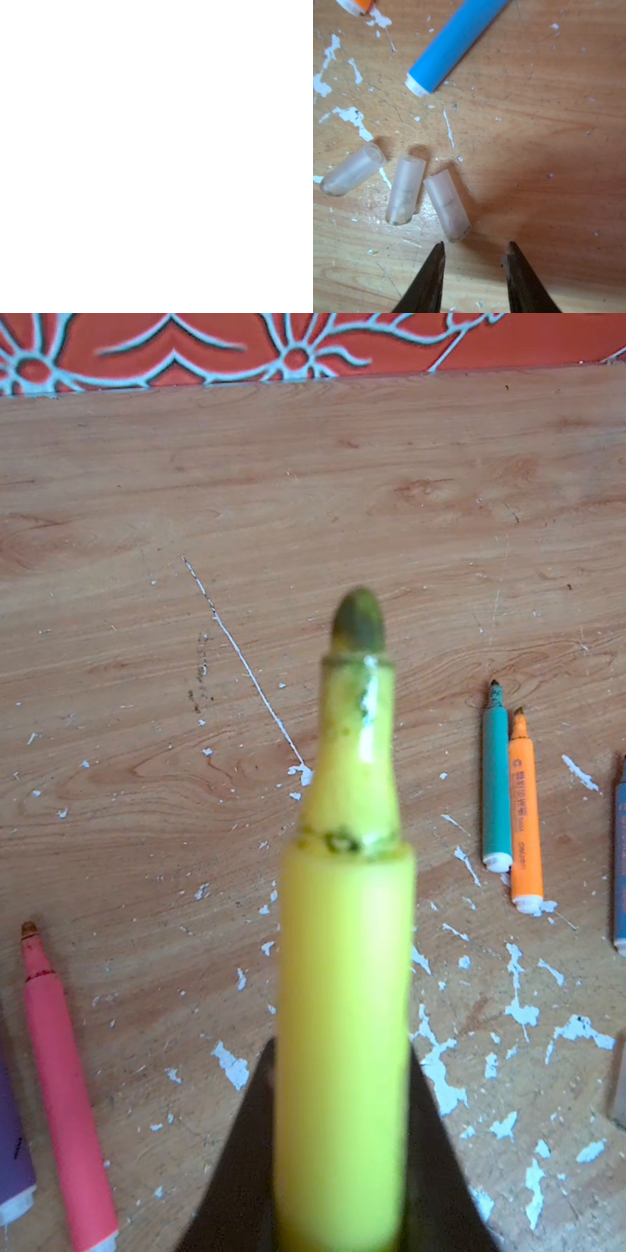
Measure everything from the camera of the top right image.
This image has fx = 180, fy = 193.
* **farther-by the surface at <345, 150> vs the surface at <563, 179> (centimetres):** 2.1
* **distance from camera to the blue pen at <453, 46> (centimetres):** 8.6
* **straight-line distance the surface at <461, 274> to the blue pen at <453, 46> (centimetres):** 12.4
